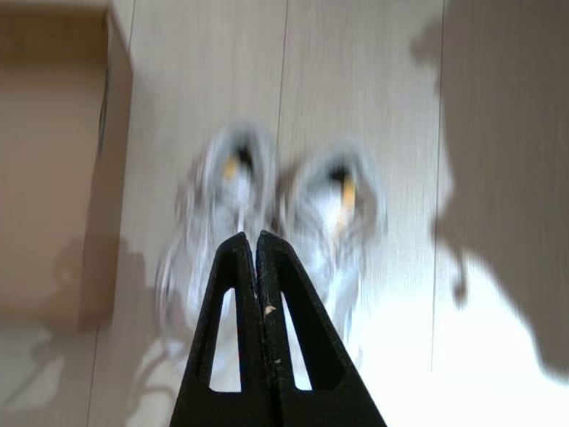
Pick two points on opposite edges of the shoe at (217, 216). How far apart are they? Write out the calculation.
True size ≈ 24.5 cm
Opposite edges: (159, 320), (266, 130)
Apparent size = √((266 - 159)² + (320 - 130)²) = 218 px
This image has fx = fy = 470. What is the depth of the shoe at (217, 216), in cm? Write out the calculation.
Depth = focal length · true size / apparent size = 470 · 24.5 / 218 = 52.8 cm
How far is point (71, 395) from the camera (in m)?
0.577
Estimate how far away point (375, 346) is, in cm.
56.4
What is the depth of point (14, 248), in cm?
59.9
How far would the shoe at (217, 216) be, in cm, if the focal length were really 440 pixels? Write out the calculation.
Depth = focal length · true size / apparent size = 440 · 24.5 / 218 = 49.4 cm
